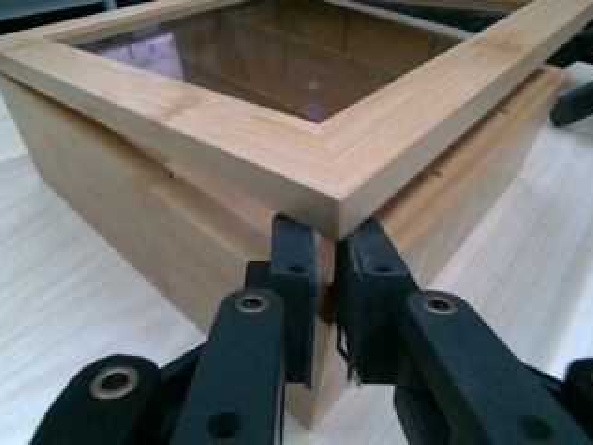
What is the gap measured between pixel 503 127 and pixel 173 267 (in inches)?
6.17

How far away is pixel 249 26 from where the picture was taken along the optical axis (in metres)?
0.298

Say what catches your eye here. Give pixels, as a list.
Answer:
- glass-paned wooden lid [293,102]

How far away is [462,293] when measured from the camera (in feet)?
0.672

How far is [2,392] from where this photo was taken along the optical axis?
6.21 inches

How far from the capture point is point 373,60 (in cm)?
29.1

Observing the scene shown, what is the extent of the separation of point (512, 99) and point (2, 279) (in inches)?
10.70

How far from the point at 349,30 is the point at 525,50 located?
15.0 centimetres

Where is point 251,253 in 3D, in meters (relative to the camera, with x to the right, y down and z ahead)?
(-0.012, 0.008, 0.102)

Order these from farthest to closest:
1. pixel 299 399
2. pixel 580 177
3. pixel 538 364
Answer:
1. pixel 580 177
2. pixel 538 364
3. pixel 299 399

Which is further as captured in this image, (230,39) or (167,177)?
(230,39)

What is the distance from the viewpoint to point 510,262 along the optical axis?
0.222 metres

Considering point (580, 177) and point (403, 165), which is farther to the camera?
point (580, 177)

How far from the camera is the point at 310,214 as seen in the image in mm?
89

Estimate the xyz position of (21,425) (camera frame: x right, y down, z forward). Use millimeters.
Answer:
(-105, 77, 149)

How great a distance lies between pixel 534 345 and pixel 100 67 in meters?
0.225

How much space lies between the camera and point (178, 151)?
113mm

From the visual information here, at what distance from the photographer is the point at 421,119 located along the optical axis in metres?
0.110
